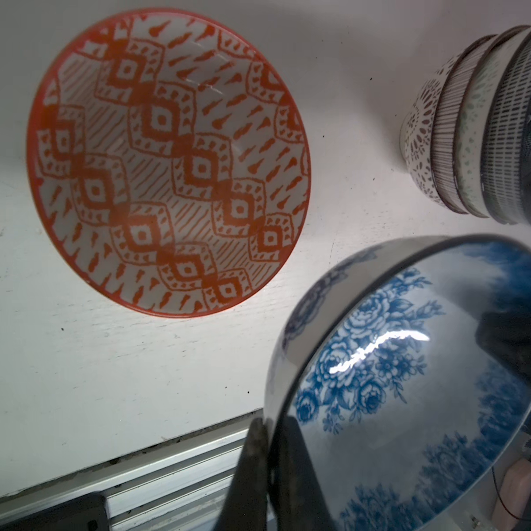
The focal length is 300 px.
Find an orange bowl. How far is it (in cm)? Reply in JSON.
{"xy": [171, 160], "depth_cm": 16.8}
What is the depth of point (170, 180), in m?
0.170
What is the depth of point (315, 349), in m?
0.079
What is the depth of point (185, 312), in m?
0.141
